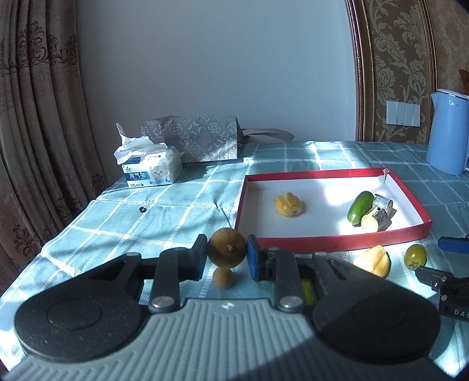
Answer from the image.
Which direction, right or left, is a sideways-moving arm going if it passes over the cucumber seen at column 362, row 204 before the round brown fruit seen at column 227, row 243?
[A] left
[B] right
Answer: [A] left
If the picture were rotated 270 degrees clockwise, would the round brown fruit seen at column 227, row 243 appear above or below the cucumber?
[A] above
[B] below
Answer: [B] below
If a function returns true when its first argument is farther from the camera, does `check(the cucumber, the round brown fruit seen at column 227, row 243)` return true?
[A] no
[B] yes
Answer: [B] yes
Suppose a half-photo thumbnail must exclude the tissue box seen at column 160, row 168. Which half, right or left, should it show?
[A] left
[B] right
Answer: [B] right
